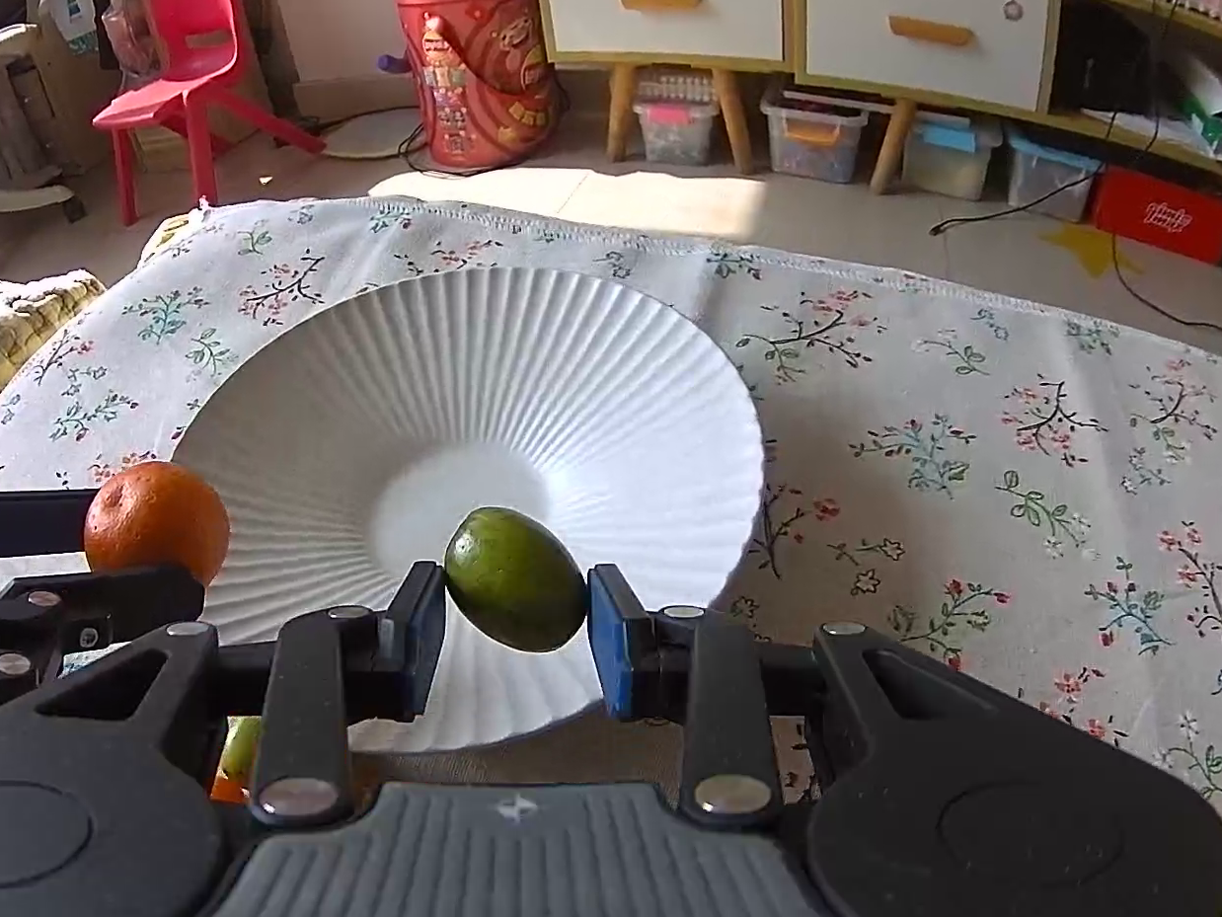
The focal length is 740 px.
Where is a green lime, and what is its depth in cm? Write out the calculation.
Position in the image: (516, 579)
Edge pixels: (459, 525), (572, 638)
Size in pixels = sqrt((572 - 459)^2 + (638 - 525)^2) = 160 px
Physical size: about 3.1 cm
Distance from the camera = focal length * physical size / size in pixels = 740 * 3.1 / 160 = 14.3 cm
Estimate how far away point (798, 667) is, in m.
0.08
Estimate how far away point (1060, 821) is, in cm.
4.2
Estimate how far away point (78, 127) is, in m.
1.65
